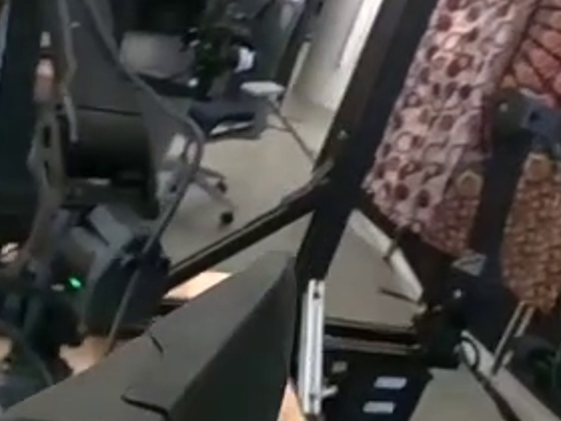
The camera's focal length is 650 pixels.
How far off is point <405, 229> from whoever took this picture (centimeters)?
Roughly 338.5 cm
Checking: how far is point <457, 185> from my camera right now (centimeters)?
Roughly 305.2 cm
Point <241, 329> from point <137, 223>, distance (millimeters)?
Roughly 414 mm
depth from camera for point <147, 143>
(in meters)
Roughly 0.520 m
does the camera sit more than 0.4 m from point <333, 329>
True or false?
True
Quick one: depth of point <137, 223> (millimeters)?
Roughly 481 mm
